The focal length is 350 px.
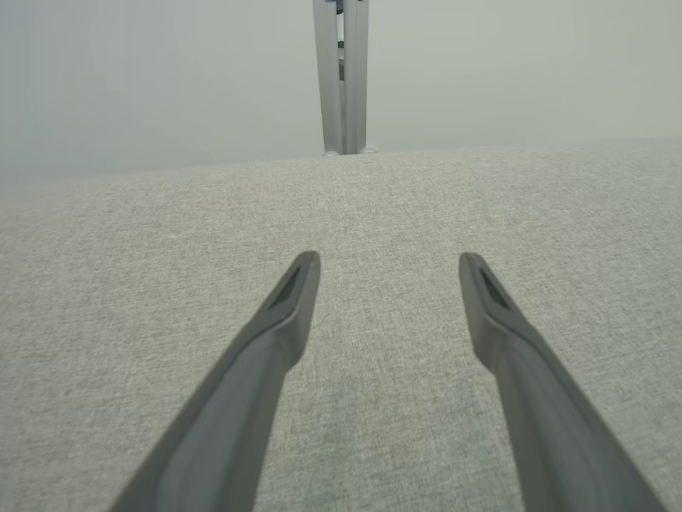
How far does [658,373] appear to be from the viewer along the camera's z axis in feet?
0.454

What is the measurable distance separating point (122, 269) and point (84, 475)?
0.349ft

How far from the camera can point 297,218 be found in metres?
0.234

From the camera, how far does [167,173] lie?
313 millimetres

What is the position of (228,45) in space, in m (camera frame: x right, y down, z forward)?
(-0.157, -0.296, 0.491)

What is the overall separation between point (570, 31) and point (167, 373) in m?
0.742

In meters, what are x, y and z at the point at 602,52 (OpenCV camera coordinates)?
(0.479, -0.374, 0.564)

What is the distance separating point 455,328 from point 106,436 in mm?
147

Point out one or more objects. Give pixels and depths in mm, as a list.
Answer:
- grey metal post (342, 71): 540 mm

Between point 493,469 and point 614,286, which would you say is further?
point 614,286

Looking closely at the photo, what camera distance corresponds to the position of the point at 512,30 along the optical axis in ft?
1.719

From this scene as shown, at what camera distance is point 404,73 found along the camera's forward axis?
54.8cm

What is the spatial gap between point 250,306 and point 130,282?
69 mm

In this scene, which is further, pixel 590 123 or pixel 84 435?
pixel 590 123

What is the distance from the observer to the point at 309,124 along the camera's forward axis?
58.3 cm

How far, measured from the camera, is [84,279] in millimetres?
198

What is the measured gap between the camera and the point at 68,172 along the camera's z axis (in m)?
0.570

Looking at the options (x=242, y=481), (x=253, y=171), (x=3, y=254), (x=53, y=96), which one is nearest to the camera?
(x=242, y=481)
